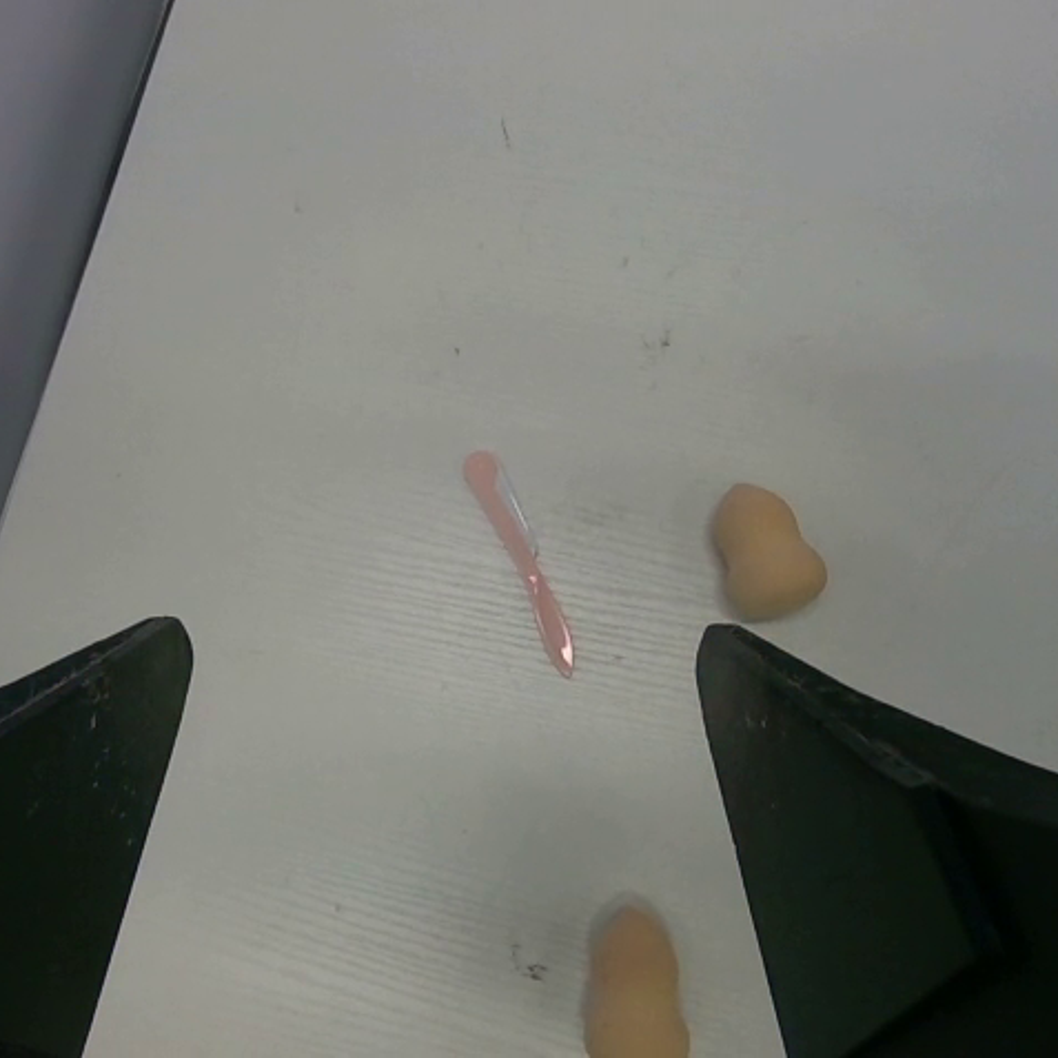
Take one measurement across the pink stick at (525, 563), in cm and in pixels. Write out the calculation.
Physical span: about 10.3 cm
Endpoints: (474, 453), (574, 666)
Span in the image = sqrt((574 - 474)^2 + (666 - 453)^2) = 235 px
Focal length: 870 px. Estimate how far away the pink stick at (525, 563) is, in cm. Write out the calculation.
Distance from the camera = focal length * physical span / span in the image = 870 * 10.3 / 235 = 38.1 cm
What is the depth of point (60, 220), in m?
0.45
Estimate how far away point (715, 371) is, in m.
0.39
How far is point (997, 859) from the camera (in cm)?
6.6
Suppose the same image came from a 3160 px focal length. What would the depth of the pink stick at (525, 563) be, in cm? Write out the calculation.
Distance from the camera = focal length * physical span / span in the image = 3160 * 10.3 / 235 = 138.5 cm
